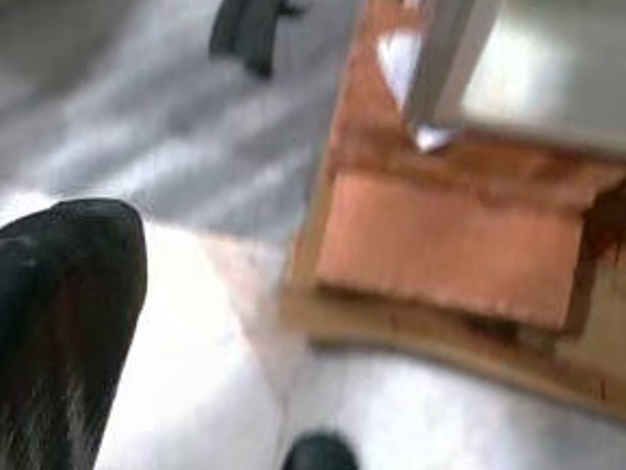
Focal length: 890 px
<question>Camera-to-spot at (x=315, y=280) range? Reply in plain English.</question>
<answer>71.7 centimetres.</answer>
<question>depth of the spot at (x=159, y=336)
Reply in plain English.</question>
<answer>I'd estimate 74.8 centimetres.</answer>
<question>Where along the depth axis is the spot at (x=553, y=436), counting from the camera? Reply in plain English.</question>
<answer>It's about 72.5 centimetres away.</answer>
